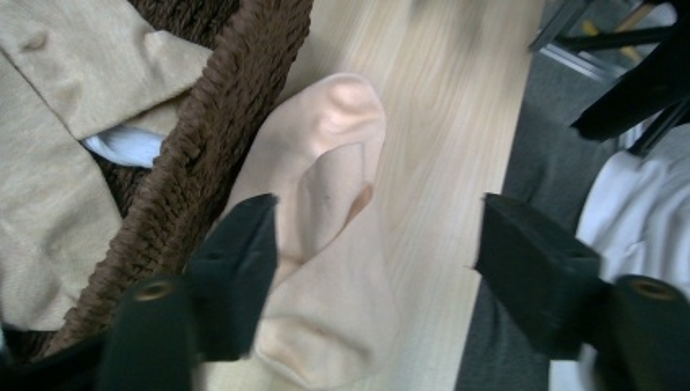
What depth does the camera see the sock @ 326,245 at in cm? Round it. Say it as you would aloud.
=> Eighteen centimetres.
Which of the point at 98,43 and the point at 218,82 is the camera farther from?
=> The point at 98,43.
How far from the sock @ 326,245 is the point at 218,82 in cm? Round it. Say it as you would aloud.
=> Ten centimetres.
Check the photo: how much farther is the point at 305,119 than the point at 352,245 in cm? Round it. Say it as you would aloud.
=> Four centimetres.
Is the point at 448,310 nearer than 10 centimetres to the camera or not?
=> Nope.
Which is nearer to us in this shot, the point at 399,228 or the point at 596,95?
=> The point at 399,228.
